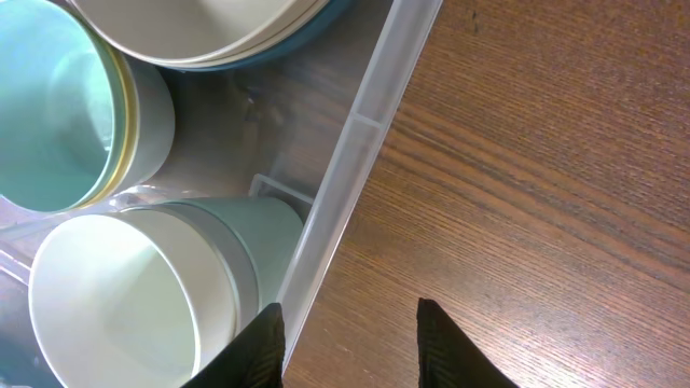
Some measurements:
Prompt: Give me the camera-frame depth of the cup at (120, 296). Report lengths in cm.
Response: 14.3 centimeters

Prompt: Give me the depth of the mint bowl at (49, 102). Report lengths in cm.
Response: 24.2 centimeters

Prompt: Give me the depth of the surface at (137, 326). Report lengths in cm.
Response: 14.4 centimeters

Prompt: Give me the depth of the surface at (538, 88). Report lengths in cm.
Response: 19.5 centimeters

